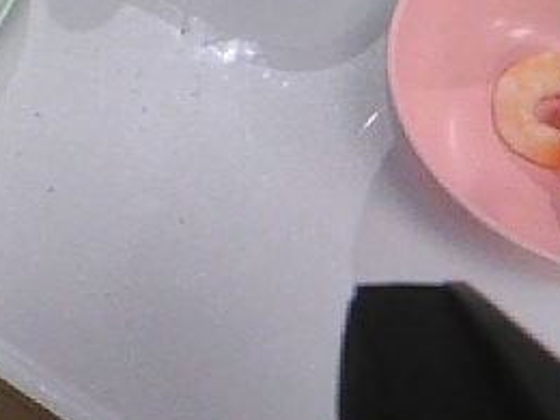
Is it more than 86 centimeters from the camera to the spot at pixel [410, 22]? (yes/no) no
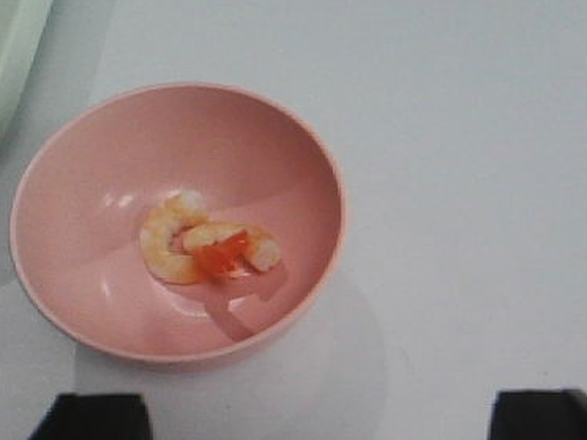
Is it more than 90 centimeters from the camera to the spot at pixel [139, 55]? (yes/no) no
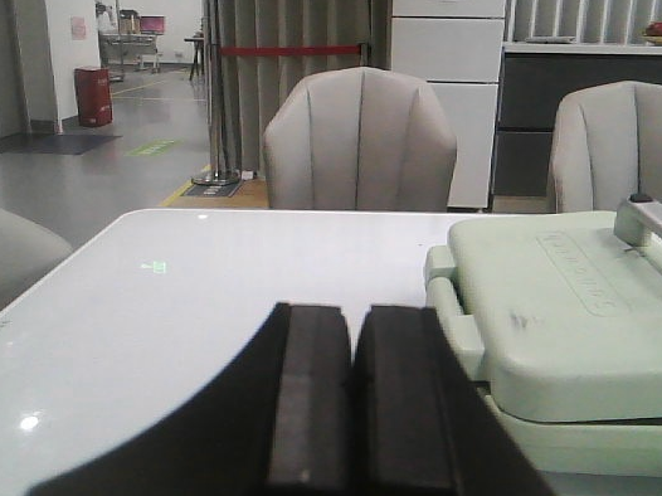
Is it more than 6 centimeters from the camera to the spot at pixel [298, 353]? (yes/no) yes
